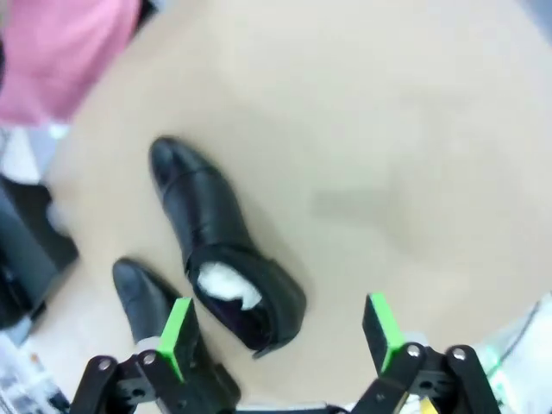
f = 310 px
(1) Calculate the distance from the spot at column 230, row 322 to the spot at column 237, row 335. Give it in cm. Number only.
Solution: 1.5
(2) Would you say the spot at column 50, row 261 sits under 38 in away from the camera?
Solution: yes
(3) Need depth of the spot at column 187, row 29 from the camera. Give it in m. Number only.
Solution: 0.350
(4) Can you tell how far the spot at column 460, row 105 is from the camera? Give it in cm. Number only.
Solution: 27.3
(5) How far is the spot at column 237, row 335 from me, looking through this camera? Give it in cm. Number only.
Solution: 30.0
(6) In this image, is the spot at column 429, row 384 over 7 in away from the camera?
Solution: no
